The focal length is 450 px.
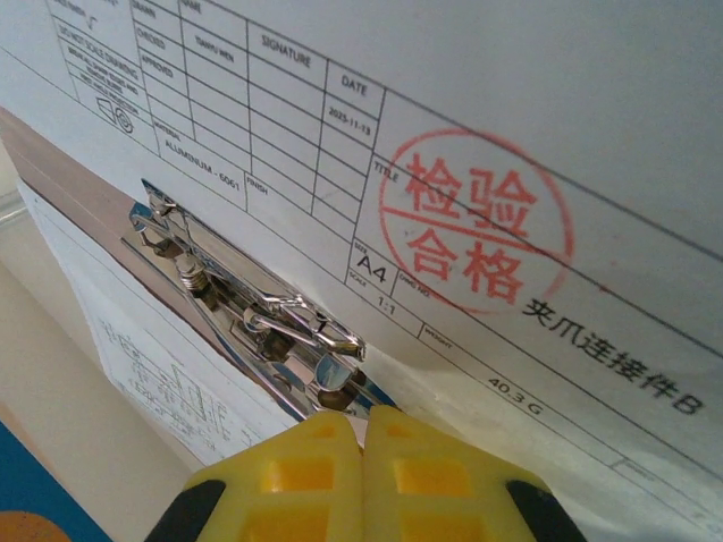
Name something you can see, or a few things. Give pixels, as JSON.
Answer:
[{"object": "red stamp", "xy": [488, 226]}]

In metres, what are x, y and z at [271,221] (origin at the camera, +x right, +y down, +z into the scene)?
(-0.020, -0.011, 0.098)

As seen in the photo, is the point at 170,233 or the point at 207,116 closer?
the point at 207,116

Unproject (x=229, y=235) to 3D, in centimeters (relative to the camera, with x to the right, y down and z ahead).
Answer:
(-3.3, -0.9, 11.2)

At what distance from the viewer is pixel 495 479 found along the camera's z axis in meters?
0.063

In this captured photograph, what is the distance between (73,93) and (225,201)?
64 millimetres

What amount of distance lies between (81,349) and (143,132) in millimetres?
695

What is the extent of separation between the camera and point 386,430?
0.080 meters

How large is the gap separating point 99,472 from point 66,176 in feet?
2.070

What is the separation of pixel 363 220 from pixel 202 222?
0.187ft

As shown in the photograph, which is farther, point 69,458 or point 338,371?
point 69,458

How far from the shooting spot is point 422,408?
0.094 meters

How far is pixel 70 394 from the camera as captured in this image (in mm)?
654

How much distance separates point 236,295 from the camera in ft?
0.419

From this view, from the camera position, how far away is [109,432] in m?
0.659

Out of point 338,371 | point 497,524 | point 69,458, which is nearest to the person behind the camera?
point 497,524

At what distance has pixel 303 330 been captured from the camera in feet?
0.369

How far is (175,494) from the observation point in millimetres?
669
